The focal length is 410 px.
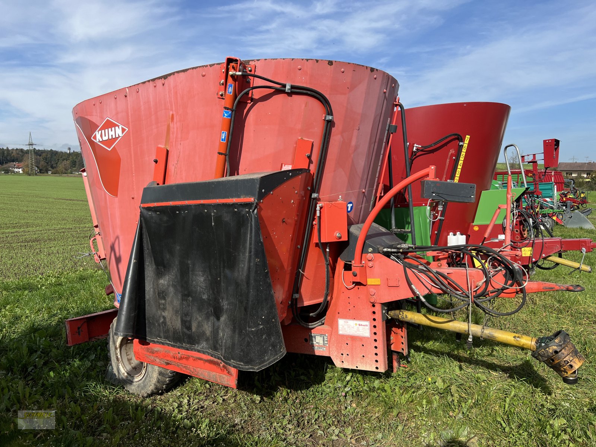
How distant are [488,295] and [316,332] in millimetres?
1238

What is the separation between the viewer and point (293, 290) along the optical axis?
9.48 feet

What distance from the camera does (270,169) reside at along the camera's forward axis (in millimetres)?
2801

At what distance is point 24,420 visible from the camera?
2998 millimetres

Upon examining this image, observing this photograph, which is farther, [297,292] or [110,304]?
[110,304]

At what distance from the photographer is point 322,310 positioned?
3064mm

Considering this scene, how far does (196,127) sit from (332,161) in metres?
1.01

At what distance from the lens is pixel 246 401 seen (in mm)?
3271

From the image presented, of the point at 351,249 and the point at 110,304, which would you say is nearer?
the point at 351,249

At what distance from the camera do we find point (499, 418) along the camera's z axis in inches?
114

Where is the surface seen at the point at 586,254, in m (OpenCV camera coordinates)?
(6.43, 0.70, 9.05)

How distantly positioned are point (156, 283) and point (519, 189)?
190 inches

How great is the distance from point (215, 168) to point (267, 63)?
31.4 inches

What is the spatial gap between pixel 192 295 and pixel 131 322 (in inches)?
22.9

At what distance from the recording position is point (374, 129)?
9.82 feet

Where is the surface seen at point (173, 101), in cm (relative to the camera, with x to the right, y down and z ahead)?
(-91, -90, 299)

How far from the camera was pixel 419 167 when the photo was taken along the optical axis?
458 cm

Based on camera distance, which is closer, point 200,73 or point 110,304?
point 200,73

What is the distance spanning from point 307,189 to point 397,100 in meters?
1.13

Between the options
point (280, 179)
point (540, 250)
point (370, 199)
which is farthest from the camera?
point (540, 250)

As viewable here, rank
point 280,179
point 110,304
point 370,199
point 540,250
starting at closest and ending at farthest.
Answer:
point 280,179, point 370,199, point 540,250, point 110,304

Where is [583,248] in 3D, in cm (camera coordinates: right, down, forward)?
(304, 27, 434)

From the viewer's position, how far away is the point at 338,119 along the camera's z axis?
9.16 ft
